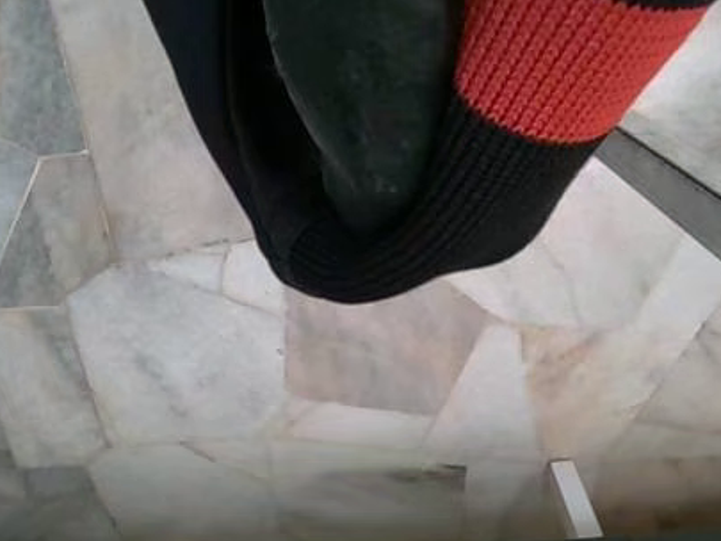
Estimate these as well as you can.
Input: What's the distance from my viewpoint to pixel 56,401 (metres)? Roughly is fine. Just the number.
Output: 0.95
Input: How far apart, point to point, are pixel 170,251 and pixel 371,349 (metres)? Roughly is fine. Just the number.
Output: 0.29
Input: Where along the depth axis is pixel 664,337, counting from the camera (metres)? Roughly is fine. Just the number.
Output: 0.98
Input: Need the farther of pixel 70,244 and pixel 657,363 from the camera.
Output: pixel 657,363
Input: Estimate the distance between the camera and pixel 196,365. Give it in metres. Roughly is fine. Just the number.
Output: 0.94
Input: From where this photo was taken, how far away is pixel 371,349 (metres)? Roughly is fine. Just the number.
Output: 0.95
Input: the depth at pixel 170,251 (metres)? Roughly is fine. Just the number.
Output: 0.85
Input: What is the distance between pixel 664,337 and pixel 657,363, measured point to point (metres)? Roughly is fine. Just the number.
Output: 0.05
